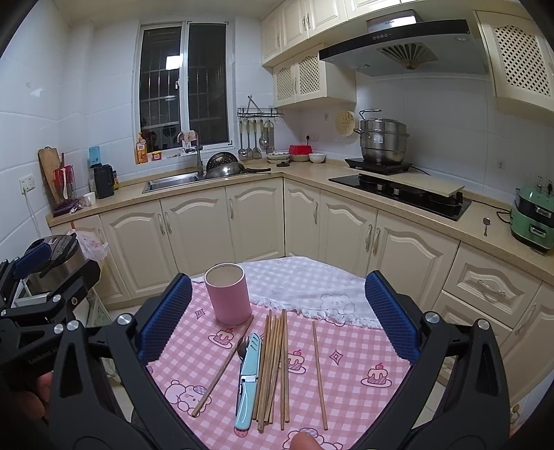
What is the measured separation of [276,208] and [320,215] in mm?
434

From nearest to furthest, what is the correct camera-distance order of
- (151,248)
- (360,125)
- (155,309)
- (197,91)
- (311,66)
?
(155,309) < (360,125) < (151,248) < (311,66) < (197,91)

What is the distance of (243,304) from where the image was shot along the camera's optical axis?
1.304ft

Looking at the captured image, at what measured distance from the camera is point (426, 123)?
1012mm

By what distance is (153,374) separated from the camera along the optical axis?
0.254m

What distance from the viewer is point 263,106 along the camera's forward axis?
1.866 meters

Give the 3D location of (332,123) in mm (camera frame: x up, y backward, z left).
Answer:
(784, -1723, -470)

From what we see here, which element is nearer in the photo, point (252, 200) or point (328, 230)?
point (328, 230)

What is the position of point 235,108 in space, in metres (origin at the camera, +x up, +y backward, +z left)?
(0.952, -1.765, 0.392)

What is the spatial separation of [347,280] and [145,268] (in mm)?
1300

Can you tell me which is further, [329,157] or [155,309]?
[329,157]

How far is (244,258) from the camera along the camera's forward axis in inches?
62.61

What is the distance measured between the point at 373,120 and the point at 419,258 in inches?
29.29

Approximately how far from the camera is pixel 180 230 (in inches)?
49.88

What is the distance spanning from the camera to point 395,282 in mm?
843

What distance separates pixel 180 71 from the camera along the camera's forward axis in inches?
57.12

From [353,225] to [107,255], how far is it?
4.931 ft
